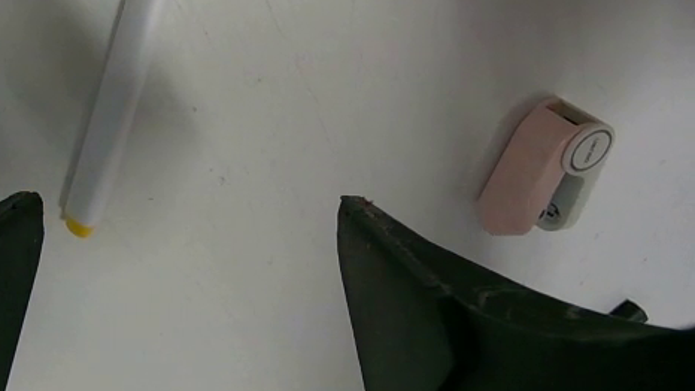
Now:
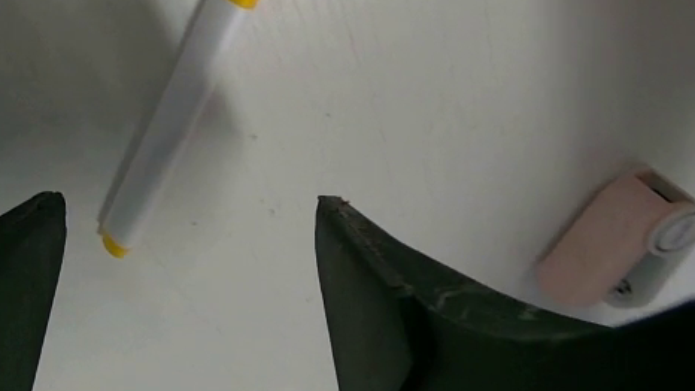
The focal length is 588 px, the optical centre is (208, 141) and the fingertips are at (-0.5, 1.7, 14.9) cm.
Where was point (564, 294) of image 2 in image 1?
[503, 226]
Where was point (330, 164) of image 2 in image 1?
[270, 128]
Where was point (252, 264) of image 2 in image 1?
[211, 232]
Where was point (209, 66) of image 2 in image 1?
[143, 45]
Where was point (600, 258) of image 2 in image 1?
[527, 187]
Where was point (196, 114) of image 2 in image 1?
[137, 92]
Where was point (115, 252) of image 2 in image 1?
[79, 233]
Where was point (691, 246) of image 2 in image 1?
[601, 163]
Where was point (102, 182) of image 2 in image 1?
[59, 167]
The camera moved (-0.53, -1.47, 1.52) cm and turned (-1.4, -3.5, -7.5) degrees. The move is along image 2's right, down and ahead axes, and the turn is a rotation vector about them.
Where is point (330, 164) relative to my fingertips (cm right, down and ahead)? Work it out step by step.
In image 1: (270, 128)
Lens distortion: small
Corrected for the turn = (270, 128) rotated by (1.4, 3.5, 7.5) degrees = (309, 124)
Disparity in y = 124 − 164 = -40 px
Pixels from centre = 124 − 141 = -17 px
Depth = (focal length × move down − pixels from centre × move ahead) / disparity = (588 × (-1.47) − (-17) × 1.52) / (-40) = (-864.36 − (-25.84)) / (-40) = -838.52 / (-40) = 21.0 cm
Right of the camera = (x − centre x) × depth / focal length = (330 − 208) × 21.0 / 588 = 4.4 cm
Down from the camera = (y − centre y) × depth / focal length = (164 − 141) × 21.0 / 588 = 0.8 cm
Offset = (right, down, depth) − fingertips = (4.4, 0.8, 21.0) − (-0.5, 1.7, 14.9) = (4.9, -0.9, 6.1) cm
Is that point where the fingertips would close? no
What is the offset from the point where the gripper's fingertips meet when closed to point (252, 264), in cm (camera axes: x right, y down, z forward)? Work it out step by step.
In image 1: (211, 232)
Lens distortion: small
Corrected for the turn = (211, 232) rotated by (1.4, 3.5, 7.5) degrees = (236, 219)
Disparity in y = 219 − 264 = -45 px
Pixels from centre = 219 − 141 = 78 px
Depth = (focal length × move down − pixels from centre × move ahead) / disparity = (588 × (-1.47) − 78 × 1.52) / (-45) = (-864.36 − 118.56) / (-45) = -982.92 / (-45) = 21.8 cm
Right of the camera = (x − centre x) × depth / focal length = (252 − 208) × 21.8 / 588 = 1.6 cm
Down from the camera = (y − centre y) × depth / focal length = (264 − 141) × 21.8 / 588 = 4.6 cm
Offset = (right, down, depth) − fingertips = (1.6, 4.6, 21.8) − (-0.5, 1.7, 14.9) = (2.1, 2.9, 6.9) cm
Is that point where the fingertips would close? no
